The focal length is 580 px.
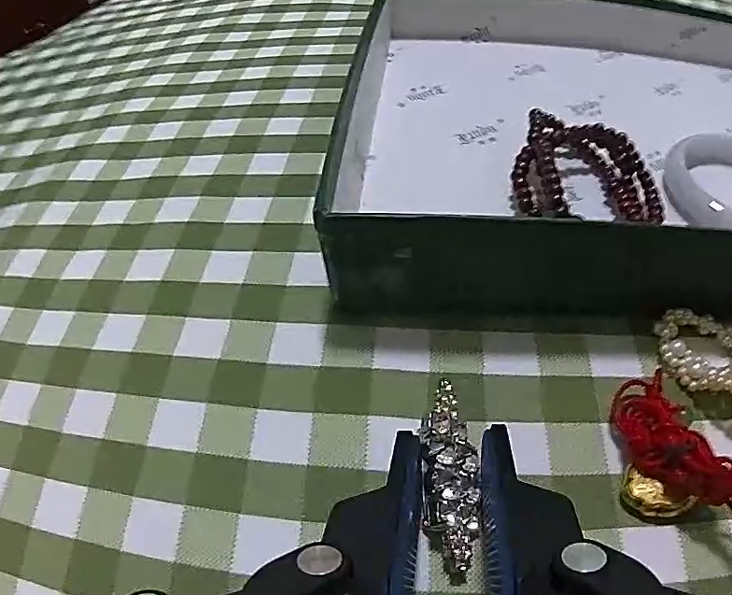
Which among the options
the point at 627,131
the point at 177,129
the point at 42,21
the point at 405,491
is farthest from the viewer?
the point at 42,21

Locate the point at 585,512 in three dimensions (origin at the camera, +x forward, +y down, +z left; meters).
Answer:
(0.117, 0.049, -0.049)

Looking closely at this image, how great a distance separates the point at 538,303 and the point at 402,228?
4.5cm

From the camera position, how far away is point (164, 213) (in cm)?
20.4

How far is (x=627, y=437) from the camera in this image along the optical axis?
4.82 inches

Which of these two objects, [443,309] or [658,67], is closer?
[443,309]

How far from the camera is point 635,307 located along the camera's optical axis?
14.9cm

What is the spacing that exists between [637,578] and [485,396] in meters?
0.077

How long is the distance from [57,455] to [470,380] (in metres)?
0.115

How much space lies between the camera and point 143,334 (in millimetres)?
164

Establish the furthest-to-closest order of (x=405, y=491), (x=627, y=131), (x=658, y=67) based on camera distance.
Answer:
(x=658, y=67) > (x=627, y=131) > (x=405, y=491)

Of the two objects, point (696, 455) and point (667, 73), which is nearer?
point (696, 455)

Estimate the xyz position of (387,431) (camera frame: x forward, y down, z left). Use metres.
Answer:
(0.137, 0.032, -0.005)

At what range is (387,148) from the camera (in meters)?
0.218

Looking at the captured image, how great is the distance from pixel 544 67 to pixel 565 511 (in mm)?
244

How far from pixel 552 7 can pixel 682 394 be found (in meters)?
0.235

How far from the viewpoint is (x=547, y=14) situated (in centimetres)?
27.8

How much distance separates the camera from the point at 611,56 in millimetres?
279

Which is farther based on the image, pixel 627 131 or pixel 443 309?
pixel 627 131

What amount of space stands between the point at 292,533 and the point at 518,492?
0.178 ft

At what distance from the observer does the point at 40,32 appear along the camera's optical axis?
1.627 metres

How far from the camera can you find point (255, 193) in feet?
0.677

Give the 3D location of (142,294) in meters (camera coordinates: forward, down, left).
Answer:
(0.175, -0.001, 0.073)
